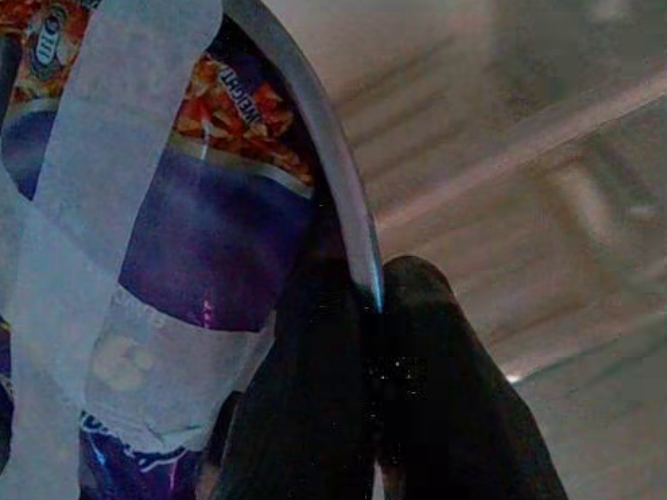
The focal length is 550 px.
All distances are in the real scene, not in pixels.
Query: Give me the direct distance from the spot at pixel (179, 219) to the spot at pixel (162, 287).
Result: 1.4 centimeters
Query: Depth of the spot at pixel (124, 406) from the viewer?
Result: 11.3 centimeters, roughly.
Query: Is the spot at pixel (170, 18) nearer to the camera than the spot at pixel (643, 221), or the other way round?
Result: the spot at pixel (170, 18)
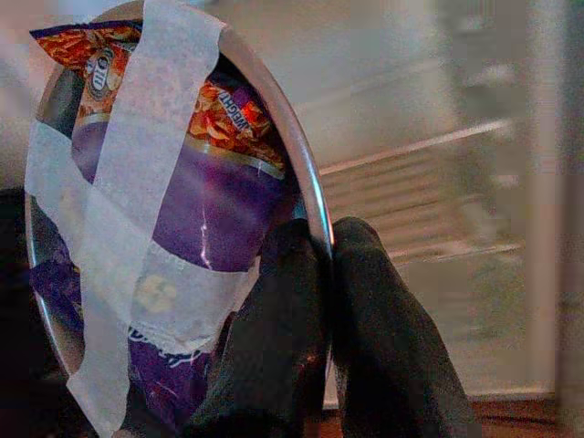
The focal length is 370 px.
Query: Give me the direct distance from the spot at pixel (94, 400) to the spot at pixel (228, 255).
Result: 8.9 centimeters
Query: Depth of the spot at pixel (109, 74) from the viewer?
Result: 11.5 centimeters, roughly.
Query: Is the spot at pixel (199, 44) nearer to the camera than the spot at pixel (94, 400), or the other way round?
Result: the spot at pixel (199, 44)
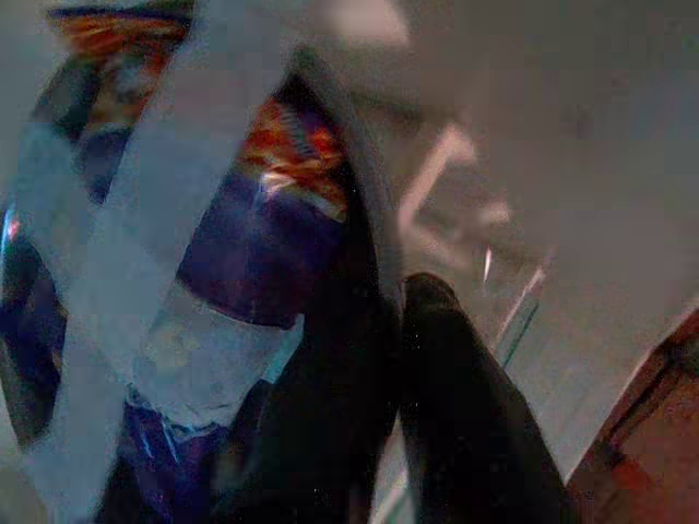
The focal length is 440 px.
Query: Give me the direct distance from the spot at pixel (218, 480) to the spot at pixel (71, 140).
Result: 9.6 centimeters
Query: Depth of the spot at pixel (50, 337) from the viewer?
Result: 13.2 centimeters, roughly.
